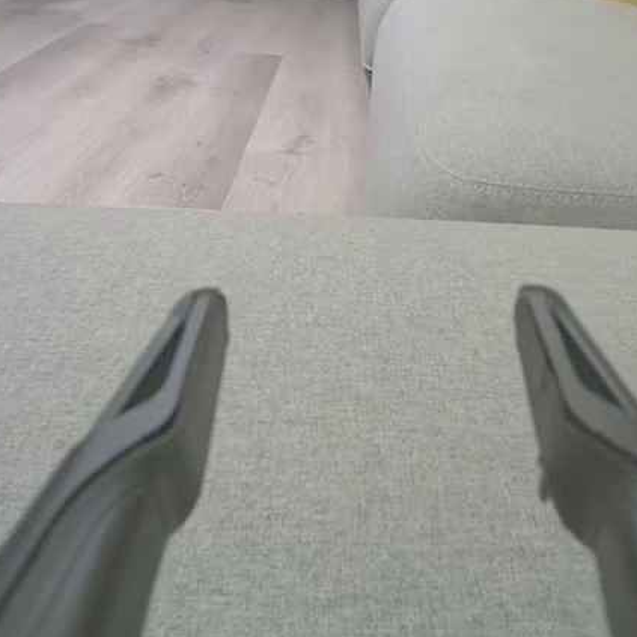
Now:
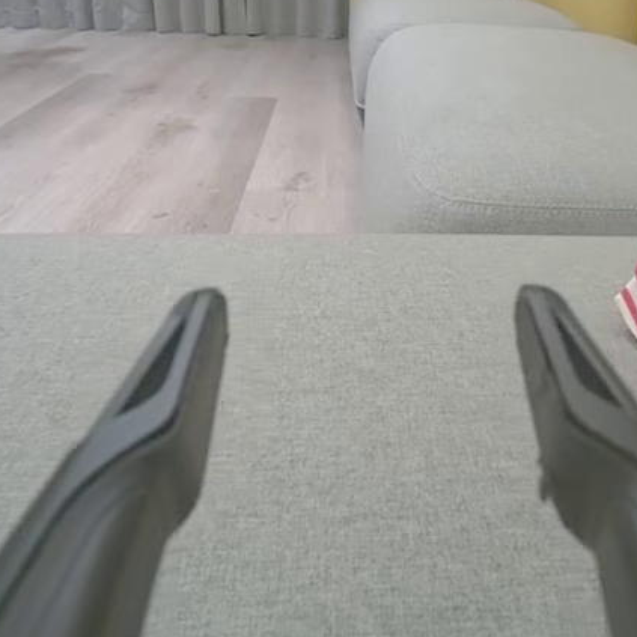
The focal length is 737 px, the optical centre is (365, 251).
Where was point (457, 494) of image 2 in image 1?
[470, 569]
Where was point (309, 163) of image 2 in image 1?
[312, 125]
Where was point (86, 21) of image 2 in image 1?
out of view
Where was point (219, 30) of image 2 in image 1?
out of view
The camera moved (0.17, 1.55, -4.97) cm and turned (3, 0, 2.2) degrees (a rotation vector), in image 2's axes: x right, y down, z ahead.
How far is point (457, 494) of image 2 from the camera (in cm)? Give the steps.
Match in image 1: (470, 569)
Lens distortion: small
Without the rotation = (470, 569) rotated by (-3, 0, -2.2) degrees = (486, 611)
Disparity in y = 611 − 494 = 117 px
Pixels from centre = 611 − 251 = 360 px
Depth = (focal length × move down − pixels from centre × move ahead) / disparity = (737 × 1.55 − 360 × (-4.97)) / 117 = (1142.35 − (-1789.2)) / 117 = 2931.55 / 117 = 25.1 cm
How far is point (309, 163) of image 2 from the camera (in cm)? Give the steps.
Match in image 1: (312, 125)
Lens distortion: small
Without the rotation = (312, 125) rotated by (-3, 0, -2.2) degrees = (308, 166)
Disparity in y = 166 − 163 = 3 px, too small to triangulate
Depth ≈ 181.7 cm
